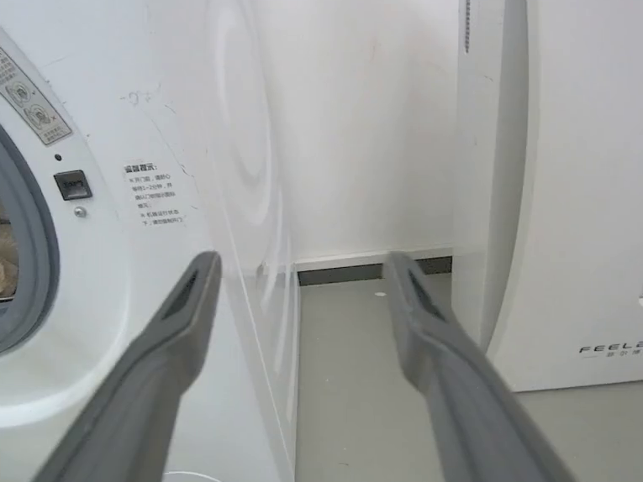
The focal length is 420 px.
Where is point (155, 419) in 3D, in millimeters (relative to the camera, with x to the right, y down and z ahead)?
(-28, 30, 67)

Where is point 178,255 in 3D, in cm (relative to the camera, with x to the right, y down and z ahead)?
(-10.9, 1.1, 30.9)

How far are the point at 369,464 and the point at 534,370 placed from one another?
27.3cm

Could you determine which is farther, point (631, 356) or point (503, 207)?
point (631, 356)

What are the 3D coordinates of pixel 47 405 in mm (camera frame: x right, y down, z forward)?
(-285, 171, 408)

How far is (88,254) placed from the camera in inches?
13.06

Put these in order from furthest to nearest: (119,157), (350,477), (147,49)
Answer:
(350,477)
(119,157)
(147,49)

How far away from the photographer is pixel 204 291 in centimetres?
9.3

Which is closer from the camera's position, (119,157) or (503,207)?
(119,157)

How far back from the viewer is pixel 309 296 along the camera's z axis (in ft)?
3.142

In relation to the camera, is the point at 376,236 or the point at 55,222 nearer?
the point at 55,222

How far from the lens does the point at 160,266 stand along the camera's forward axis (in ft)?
1.027

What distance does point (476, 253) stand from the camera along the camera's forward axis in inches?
23.75

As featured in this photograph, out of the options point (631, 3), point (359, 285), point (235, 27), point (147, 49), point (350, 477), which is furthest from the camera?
point (359, 285)

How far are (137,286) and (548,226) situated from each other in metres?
0.431

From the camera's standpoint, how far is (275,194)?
713mm

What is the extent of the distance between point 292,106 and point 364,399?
530 mm

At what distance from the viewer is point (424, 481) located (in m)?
0.559

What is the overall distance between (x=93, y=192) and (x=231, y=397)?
22.3 centimetres

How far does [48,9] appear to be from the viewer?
226 millimetres

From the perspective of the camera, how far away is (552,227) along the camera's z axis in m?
0.476

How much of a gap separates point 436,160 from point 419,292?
29.64 inches

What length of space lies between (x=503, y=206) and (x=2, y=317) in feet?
1.805
